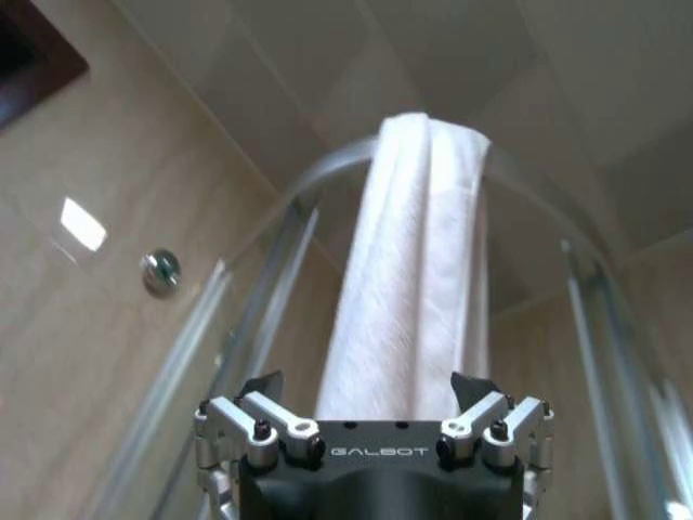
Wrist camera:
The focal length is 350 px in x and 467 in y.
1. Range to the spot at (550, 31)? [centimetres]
82.7 centimetres.
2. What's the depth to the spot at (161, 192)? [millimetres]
1016 millimetres.
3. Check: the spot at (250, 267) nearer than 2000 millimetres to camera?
Yes.
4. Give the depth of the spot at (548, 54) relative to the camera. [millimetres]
854 millimetres.
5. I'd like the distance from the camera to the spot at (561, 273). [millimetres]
1162 millimetres.
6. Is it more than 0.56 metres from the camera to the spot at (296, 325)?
Yes.
